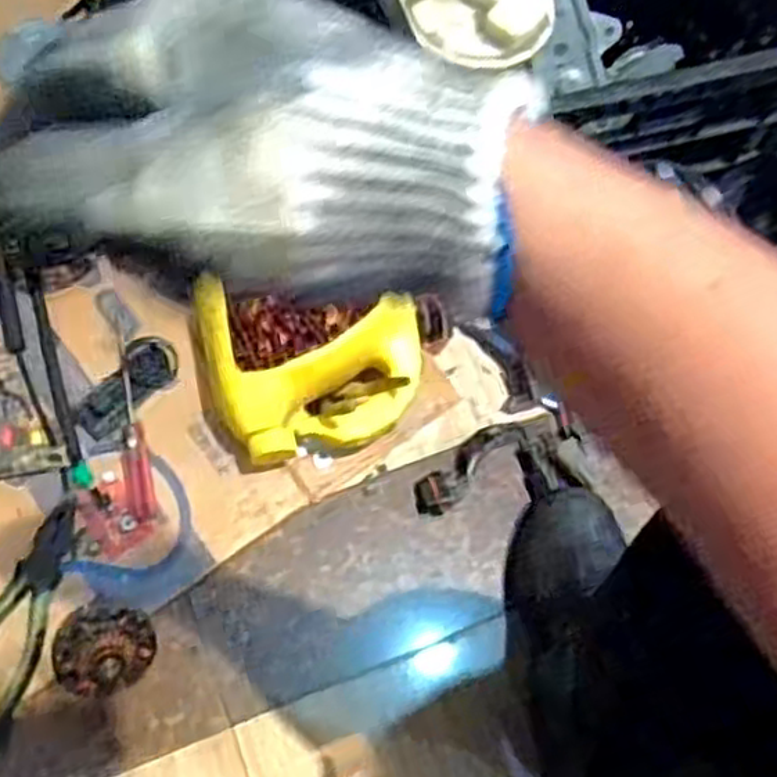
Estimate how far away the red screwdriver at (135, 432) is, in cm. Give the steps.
Edge pixels: (119, 336), (153, 521)
Physical size parallel to the image plane ≈ 16.6 cm
Size in the image = √((153 - 119)² + (521 - 336)²) = 188 px
Focal length ≈ 930 px
Distance = focal length · physical size / size in the image = 930 · 16.6 / 188 = 82.1 cm
